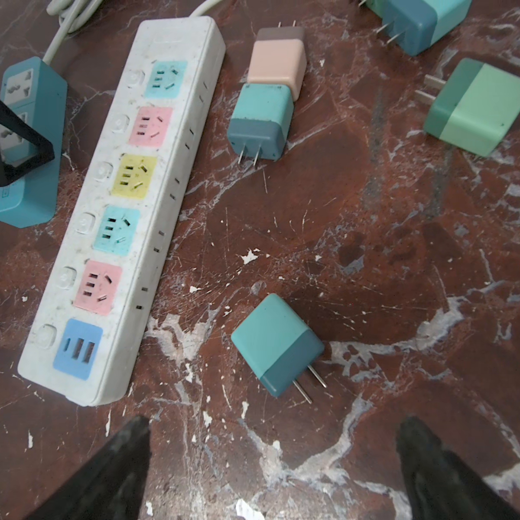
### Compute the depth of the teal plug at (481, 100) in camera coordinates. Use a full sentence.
From where the picture was taken, the teal plug at (481, 100) is about 18.1 cm away.

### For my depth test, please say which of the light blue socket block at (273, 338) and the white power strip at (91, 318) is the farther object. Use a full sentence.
Looking at the light blue socket block at (273, 338) and the white power strip at (91, 318), the one further back is the white power strip.

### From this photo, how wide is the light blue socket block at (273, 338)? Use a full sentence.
The span of the light blue socket block at (273, 338) from edge to edge is 4.6 cm.

